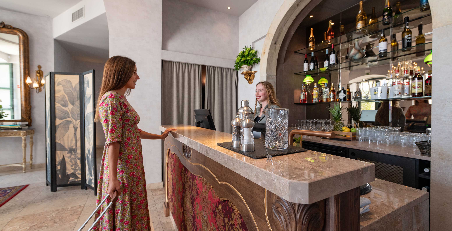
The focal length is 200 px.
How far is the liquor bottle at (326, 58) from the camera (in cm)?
332.6
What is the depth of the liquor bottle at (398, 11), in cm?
252.0
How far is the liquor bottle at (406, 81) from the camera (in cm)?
243.8
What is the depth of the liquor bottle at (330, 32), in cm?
362.1
